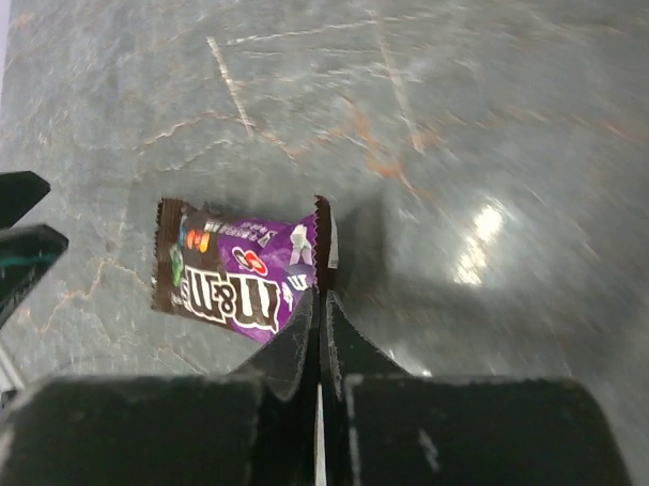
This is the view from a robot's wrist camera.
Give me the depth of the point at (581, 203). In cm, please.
11.7 cm
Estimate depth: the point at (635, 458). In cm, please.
11.0 cm
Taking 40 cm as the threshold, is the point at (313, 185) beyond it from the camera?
no
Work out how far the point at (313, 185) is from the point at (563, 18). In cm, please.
10.2 cm
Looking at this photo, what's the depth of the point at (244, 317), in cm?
17.9 cm
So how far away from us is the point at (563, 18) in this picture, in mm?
119 mm
